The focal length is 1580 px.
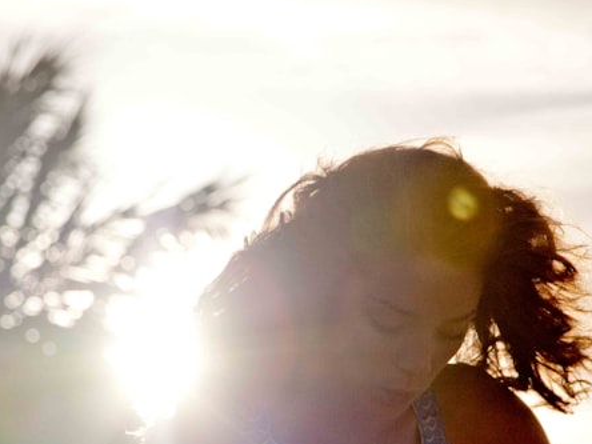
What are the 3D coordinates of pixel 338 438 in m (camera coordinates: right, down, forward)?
(0.07, 0.37, 2.67)

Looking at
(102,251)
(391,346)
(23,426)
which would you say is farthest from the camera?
(102,251)

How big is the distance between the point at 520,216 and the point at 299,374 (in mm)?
471

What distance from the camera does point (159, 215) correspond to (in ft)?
55.5

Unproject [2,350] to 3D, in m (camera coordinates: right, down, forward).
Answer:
(-2.82, 1.23, 15.16)

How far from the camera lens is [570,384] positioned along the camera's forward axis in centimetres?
285

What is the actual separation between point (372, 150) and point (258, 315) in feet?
1.14

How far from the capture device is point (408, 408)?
2.74 metres

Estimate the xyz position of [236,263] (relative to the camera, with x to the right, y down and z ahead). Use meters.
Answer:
(-0.10, 0.07, 2.72)

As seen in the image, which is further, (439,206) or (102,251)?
(102,251)

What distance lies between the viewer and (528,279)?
2728mm

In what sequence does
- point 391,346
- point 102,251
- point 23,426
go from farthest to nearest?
point 102,251
point 23,426
point 391,346

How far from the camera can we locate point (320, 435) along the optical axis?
265cm

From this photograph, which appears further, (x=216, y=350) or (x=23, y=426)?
(x=23, y=426)

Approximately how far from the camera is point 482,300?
2.74 m

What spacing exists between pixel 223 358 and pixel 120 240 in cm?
1412

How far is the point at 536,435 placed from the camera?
2788mm

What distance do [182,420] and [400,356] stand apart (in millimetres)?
366

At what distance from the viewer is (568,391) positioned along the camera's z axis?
2849mm

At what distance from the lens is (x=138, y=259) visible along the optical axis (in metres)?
16.5

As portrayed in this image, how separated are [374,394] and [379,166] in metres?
0.38

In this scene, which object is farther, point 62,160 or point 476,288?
point 62,160

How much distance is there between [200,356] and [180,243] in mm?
14214
